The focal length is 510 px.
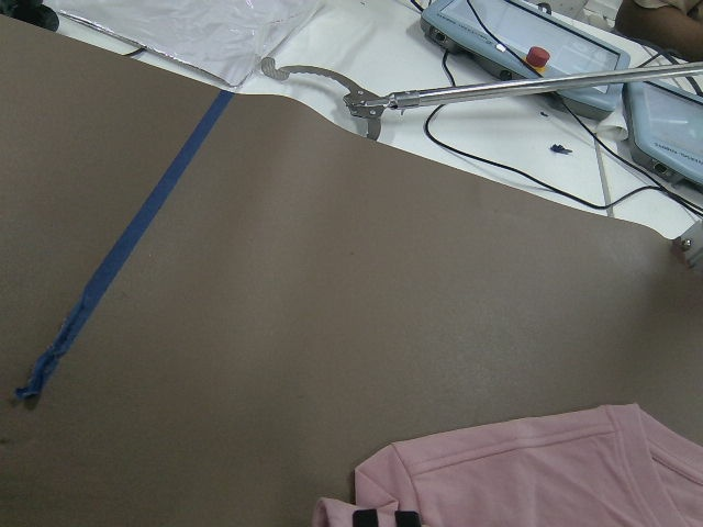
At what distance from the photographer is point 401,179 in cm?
37.1

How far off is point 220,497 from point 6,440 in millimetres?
90

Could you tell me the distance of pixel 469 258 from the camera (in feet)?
1.113

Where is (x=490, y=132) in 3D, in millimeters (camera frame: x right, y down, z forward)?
(172, -167, 635)

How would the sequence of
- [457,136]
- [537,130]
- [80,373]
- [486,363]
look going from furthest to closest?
1. [537,130]
2. [457,136]
3. [486,363]
4. [80,373]

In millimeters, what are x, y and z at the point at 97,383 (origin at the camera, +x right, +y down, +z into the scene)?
(-115, 53, 230)

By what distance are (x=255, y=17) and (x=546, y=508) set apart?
624 mm

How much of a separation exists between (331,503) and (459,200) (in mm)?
233

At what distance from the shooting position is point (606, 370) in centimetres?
31.0

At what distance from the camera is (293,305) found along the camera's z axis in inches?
11.10

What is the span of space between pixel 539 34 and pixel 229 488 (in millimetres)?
794

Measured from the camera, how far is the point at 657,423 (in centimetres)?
29.4

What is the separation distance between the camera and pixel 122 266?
27.0 cm

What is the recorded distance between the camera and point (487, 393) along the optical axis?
279 mm

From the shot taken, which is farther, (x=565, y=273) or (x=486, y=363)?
(x=565, y=273)

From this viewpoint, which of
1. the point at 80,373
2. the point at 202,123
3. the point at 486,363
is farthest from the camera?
the point at 202,123

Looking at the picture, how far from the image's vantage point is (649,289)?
14.33 inches

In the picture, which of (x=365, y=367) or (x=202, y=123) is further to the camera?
(x=202, y=123)

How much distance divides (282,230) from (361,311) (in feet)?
0.234

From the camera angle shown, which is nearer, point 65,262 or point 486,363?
point 65,262

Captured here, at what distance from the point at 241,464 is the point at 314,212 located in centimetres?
16.2

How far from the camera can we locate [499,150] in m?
0.615

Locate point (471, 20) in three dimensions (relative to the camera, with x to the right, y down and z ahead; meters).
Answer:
(0.172, -0.355, 0.735)
